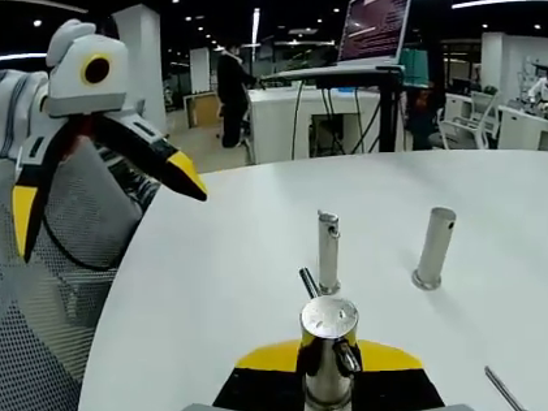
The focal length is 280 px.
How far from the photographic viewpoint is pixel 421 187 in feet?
1.18

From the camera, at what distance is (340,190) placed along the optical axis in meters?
0.37

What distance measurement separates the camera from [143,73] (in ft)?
12.29

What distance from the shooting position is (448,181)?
37.9 centimetres

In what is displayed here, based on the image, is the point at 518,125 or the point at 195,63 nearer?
the point at 518,125

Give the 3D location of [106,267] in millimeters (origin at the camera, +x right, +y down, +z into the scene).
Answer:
(-192, 65, 265)

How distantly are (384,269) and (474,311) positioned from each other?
86 millimetres

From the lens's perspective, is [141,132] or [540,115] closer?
[141,132]

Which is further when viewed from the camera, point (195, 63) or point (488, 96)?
point (195, 63)

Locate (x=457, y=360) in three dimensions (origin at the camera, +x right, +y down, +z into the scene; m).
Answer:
(0.113, 0.098, 0.125)

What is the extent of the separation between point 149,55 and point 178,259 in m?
4.81

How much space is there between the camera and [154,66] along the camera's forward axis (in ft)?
13.45

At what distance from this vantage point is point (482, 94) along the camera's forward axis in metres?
2.49

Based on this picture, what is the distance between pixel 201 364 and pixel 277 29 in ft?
20.00

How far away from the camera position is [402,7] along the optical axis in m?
0.42

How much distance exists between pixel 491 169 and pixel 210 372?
1.901 ft

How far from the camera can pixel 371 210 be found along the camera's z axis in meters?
0.31
